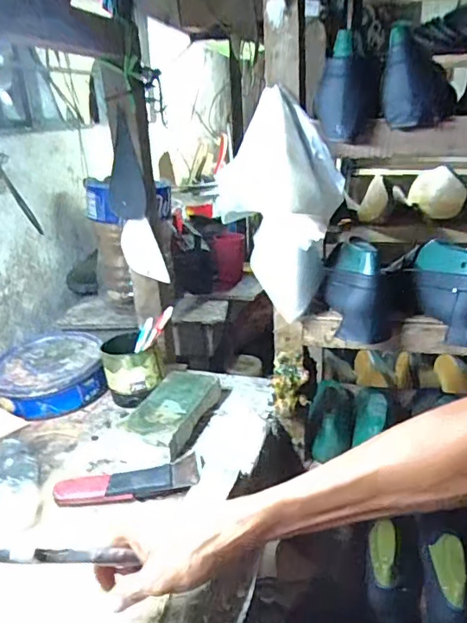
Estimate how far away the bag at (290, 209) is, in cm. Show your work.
Edge pixels: (274, 84), (293, 322)
Real size ≈ 30.5 cm
Size in pixels = sqrt((293 - 274)^2 + (322 - 84)^2) = 239 px
Focal length ≈ 530 px
Depth = focal length * real size / size in pixels = 530 * 30.5 / 239 = 67.6 cm
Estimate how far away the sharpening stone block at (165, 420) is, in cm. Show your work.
Edge pixels: (198, 372), (147, 443)
Real size ≈ 13.2 cm
Size in pixels = sqrt((198 - 147)^2 + (443 - 372)^2) = 87 px
Depth = focal length * real size / size in pixels = 530 * 13.2 / 87 = 80.4 cm
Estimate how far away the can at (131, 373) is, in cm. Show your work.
Edge pixels: (132, 331), (132, 407)
Real size ≈ 12.4 cm
Size in pixels = 407 - 331 = 76 px
Depth = focal length * real size / size in pixels = 530 * 12.4 / 76 = 86.5 cm
